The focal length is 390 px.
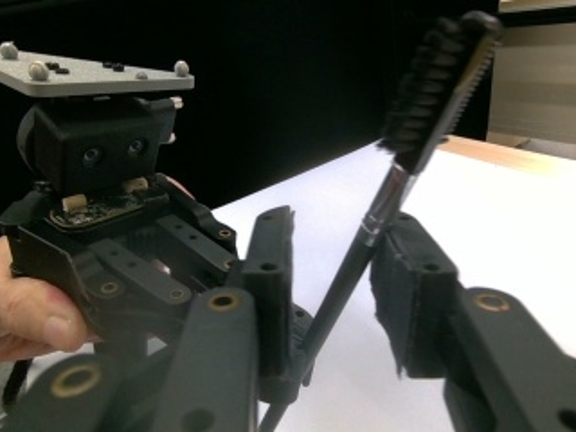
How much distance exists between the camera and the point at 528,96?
4.622 feet

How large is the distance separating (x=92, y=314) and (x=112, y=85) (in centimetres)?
8.3

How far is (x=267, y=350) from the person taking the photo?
0.088 meters

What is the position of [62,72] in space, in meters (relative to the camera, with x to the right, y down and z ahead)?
(-0.084, -0.053, 0.146)

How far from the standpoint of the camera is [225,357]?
58 mm

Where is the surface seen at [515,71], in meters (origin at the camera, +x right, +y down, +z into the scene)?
(0.841, -0.535, 1.410)

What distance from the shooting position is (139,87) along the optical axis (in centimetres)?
15.4

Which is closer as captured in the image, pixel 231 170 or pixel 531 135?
pixel 231 170

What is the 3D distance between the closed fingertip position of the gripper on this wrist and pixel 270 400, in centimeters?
5.3

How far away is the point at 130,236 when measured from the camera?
0.166 meters

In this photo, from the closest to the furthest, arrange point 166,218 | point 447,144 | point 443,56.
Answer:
point 443,56 < point 166,218 < point 447,144

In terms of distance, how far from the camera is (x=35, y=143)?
0.496 feet

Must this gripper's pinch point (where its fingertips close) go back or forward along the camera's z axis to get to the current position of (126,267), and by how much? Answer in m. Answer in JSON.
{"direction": "forward", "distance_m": 0.026}

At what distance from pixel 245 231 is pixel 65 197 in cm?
28.4

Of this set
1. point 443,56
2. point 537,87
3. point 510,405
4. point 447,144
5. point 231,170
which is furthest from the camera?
point 537,87

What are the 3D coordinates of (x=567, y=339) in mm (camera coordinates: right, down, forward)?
(170, 75, 231)

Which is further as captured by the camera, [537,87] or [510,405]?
[537,87]

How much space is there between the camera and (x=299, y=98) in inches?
36.07

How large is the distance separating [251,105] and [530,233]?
0.654 m

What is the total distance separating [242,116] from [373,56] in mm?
407

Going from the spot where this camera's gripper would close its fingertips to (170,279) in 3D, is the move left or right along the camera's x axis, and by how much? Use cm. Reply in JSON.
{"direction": "left", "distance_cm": 5.3}

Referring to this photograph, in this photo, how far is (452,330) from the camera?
0.222ft

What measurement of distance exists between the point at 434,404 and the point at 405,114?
0.638 feet

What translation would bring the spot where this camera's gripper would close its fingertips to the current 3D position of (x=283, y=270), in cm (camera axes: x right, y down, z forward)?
(-1.3, 0.5, -3.4)

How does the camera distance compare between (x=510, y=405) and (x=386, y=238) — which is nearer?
(x=510, y=405)

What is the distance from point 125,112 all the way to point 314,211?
299 millimetres

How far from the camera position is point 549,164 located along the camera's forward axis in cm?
45.6
